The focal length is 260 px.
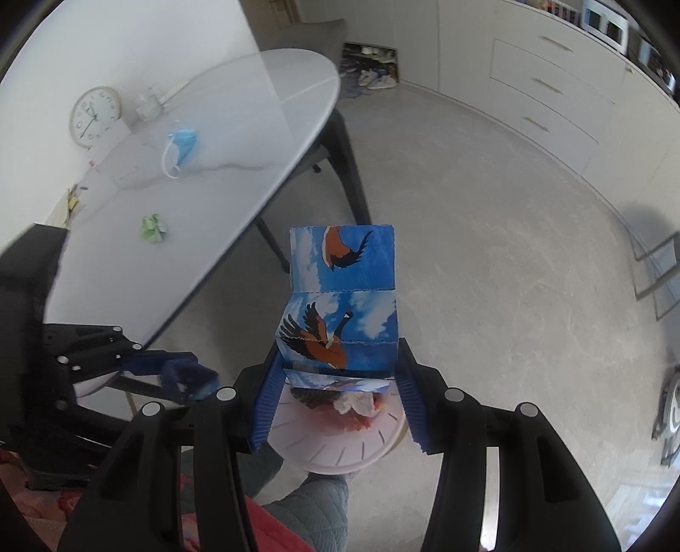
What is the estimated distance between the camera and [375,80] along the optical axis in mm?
1700

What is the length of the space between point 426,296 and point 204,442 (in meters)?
0.979

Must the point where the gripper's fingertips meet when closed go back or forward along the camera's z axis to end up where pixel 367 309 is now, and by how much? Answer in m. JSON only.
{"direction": "back", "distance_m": 0.029}

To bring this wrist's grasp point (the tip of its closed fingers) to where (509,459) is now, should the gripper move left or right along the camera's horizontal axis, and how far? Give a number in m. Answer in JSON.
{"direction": "right", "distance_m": 0.047}

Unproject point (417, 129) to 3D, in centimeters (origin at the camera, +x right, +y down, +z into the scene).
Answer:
(48.4, -93.2, 137.7)

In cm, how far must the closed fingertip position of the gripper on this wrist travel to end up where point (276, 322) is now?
93.6

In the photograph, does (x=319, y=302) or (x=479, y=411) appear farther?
(x=319, y=302)

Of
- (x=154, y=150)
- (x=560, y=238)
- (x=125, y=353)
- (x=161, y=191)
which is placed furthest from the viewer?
(x=560, y=238)

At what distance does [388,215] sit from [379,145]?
0.528 meters

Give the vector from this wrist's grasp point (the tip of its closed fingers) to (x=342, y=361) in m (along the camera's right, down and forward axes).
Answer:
(0.000, -0.007, -0.036)

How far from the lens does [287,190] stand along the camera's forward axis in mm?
1314

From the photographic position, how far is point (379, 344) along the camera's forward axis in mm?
88

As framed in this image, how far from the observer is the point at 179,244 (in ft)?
0.924

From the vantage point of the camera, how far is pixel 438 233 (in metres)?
1.057

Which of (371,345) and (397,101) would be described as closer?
(371,345)

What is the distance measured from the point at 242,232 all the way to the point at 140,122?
917mm

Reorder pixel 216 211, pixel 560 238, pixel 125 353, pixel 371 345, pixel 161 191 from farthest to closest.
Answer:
pixel 560 238 → pixel 161 191 → pixel 216 211 → pixel 125 353 → pixel 371 345

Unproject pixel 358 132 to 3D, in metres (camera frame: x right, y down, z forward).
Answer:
(0.117, -0.916, 1.439)

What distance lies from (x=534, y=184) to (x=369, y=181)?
94.1cm

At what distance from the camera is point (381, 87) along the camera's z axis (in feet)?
5.476

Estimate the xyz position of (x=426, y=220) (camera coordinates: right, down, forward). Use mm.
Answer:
(383, -264, 1093)

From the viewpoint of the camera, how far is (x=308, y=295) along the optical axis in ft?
0.365

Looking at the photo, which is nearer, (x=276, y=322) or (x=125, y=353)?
(x=125, y=353)

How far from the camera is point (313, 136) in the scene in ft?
1.044

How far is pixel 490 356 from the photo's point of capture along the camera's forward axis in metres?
0.818

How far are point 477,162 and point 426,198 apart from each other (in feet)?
1.466

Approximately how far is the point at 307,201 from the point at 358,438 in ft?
3.528
